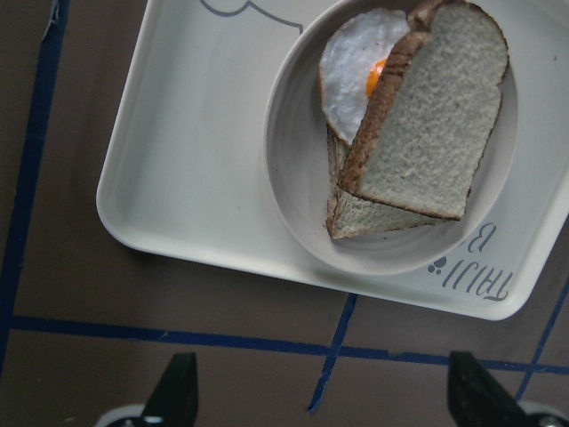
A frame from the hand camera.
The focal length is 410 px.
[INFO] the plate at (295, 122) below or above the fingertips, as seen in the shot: above
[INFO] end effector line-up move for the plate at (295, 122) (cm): 0.8 left / 10.6 up
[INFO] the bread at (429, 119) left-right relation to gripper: right
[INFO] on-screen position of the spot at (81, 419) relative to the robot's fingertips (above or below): below
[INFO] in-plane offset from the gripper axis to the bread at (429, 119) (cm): 7.7 right / 10.6 up
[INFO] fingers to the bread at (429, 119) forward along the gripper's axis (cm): 11.3
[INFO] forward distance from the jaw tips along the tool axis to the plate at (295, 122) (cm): 12.8
